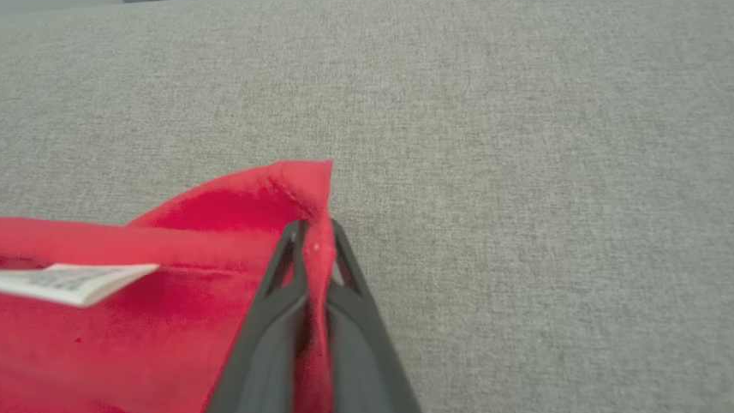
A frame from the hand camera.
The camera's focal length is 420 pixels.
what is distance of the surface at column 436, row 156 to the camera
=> About 194 mm.
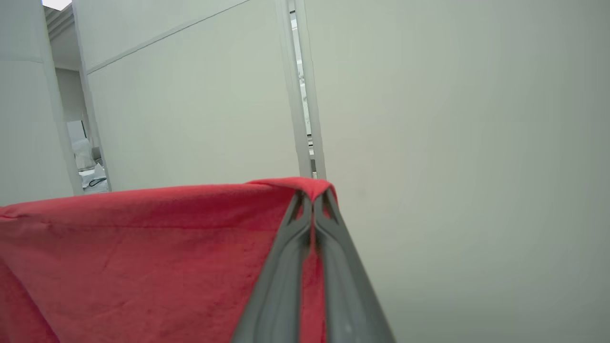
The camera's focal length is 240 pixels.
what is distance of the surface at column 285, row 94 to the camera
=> About 719 mm.
